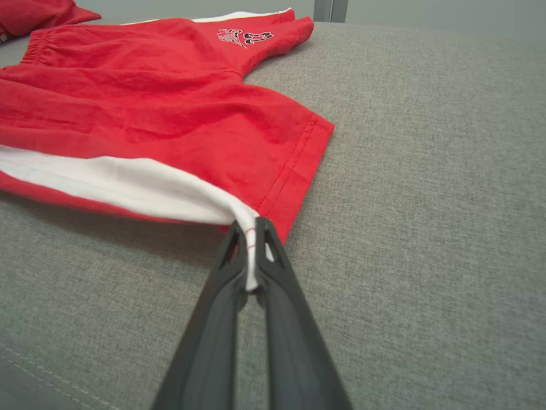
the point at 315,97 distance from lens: 0.22 m
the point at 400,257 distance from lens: 0.14 m
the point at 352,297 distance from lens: 0.13 m
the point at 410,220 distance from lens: 0.15 m
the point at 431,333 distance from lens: 0.13 m
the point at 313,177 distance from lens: 0.16 m
